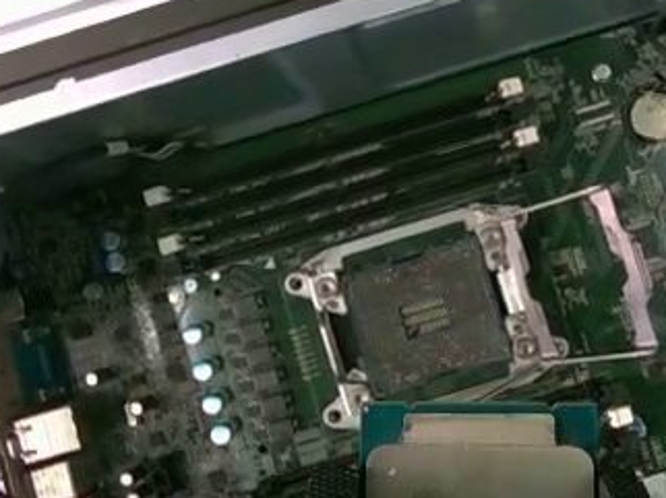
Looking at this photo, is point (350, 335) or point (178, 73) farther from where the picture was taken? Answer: Point (350, 335)
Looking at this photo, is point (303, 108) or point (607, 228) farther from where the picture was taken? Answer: Point (303, 108)
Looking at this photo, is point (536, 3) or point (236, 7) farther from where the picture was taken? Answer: Point (536, 3)
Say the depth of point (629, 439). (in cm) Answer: About 31.7 centimetres
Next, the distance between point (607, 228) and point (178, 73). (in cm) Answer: About 15.7 centimetres
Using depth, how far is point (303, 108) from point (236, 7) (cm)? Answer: About 13.4 centimetres
